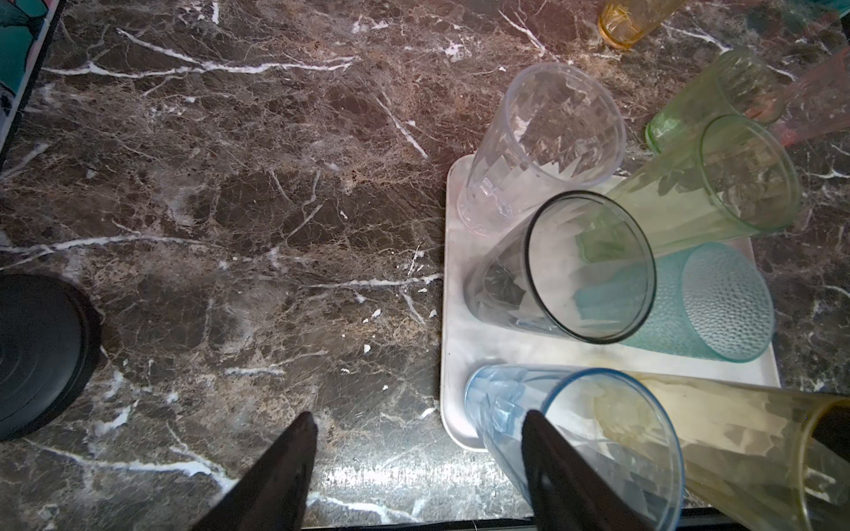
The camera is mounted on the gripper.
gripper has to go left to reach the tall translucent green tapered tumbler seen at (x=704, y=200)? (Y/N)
N
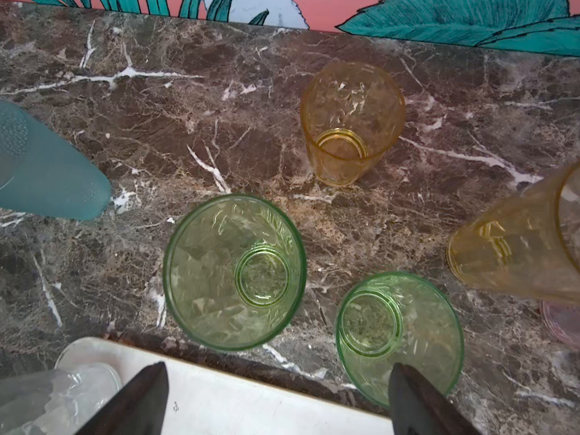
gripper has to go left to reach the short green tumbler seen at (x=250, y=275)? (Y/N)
Y
